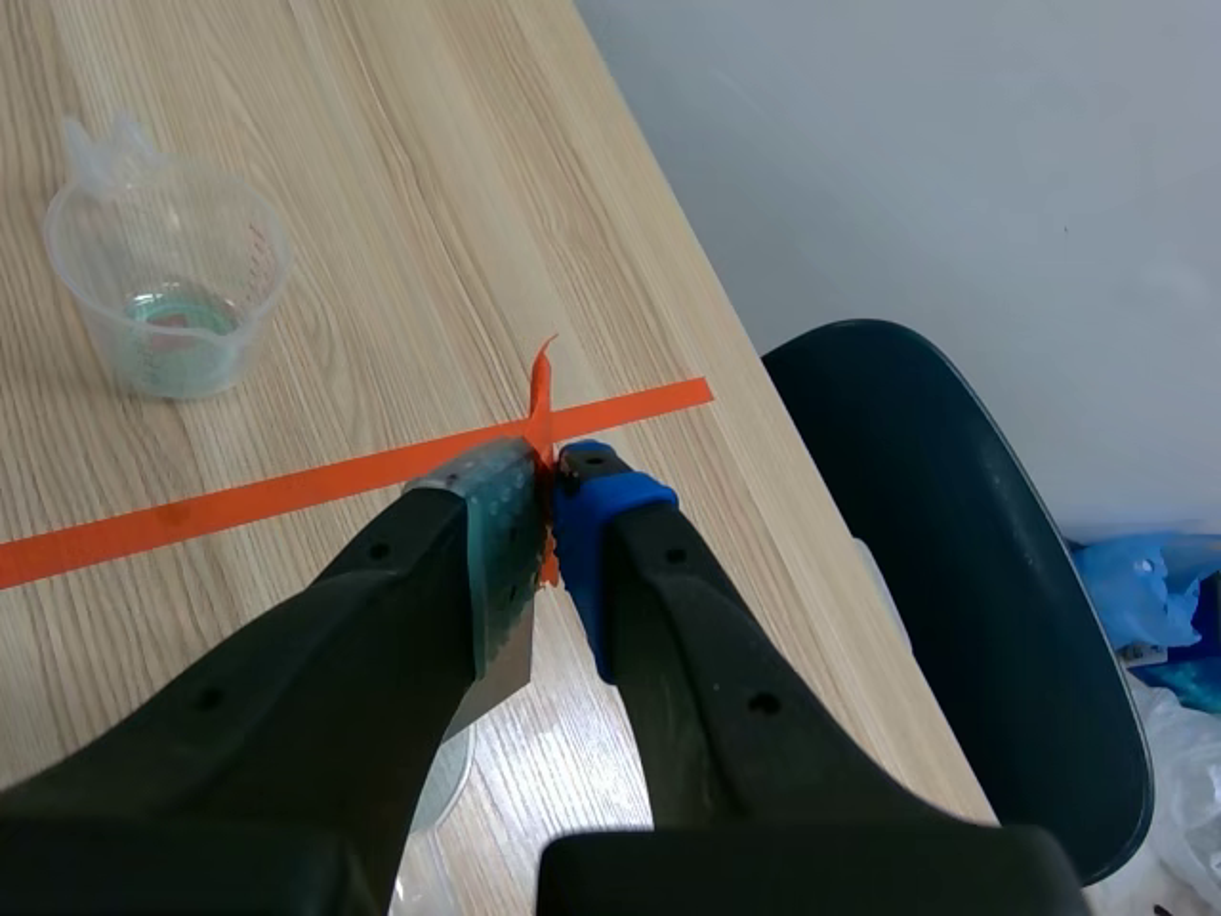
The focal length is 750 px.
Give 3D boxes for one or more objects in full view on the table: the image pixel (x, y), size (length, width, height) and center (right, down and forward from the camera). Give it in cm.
1. clear plastic measuring cup: [176, 270]; [18.2, 8.7, 8.5]; [-22.2, -11.2, 36.4] cm

